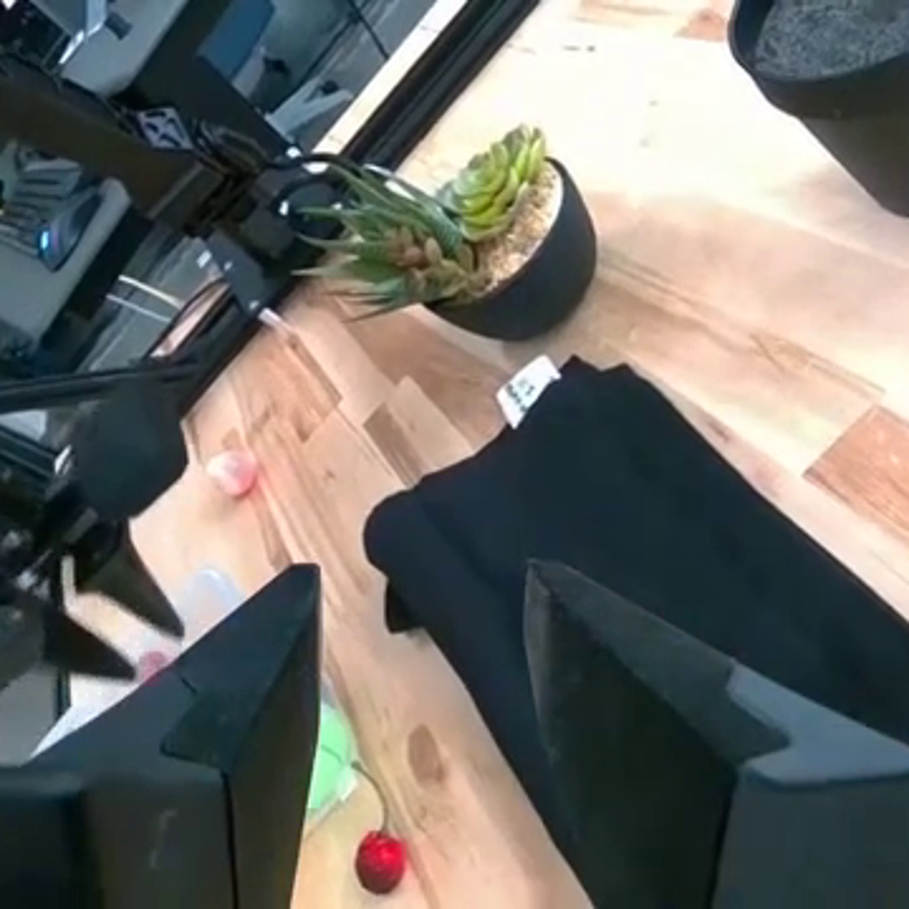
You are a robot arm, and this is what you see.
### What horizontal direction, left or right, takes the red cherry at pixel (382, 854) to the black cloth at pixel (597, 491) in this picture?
right

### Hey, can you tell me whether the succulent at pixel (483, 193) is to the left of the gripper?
no

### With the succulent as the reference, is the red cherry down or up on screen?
down

